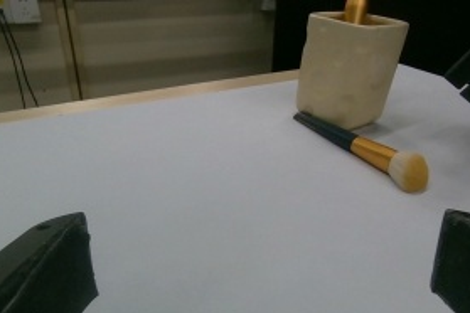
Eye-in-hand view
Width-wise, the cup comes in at 9.5 centimeters.
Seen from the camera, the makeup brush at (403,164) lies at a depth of 30.4 centimeters.
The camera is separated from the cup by 34.8 centimeters.
